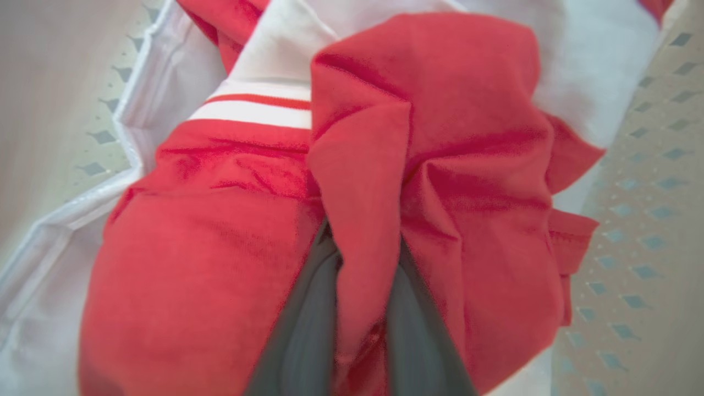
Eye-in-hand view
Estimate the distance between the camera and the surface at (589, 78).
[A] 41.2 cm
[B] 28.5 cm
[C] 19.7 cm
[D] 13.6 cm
D

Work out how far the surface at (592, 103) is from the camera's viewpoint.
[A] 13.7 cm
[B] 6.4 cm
A

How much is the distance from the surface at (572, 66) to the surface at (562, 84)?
1.0 cm

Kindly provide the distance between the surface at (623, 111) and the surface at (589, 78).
2.4 cm

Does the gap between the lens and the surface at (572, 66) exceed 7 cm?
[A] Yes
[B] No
A

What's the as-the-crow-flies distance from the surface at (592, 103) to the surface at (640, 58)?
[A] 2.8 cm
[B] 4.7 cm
A

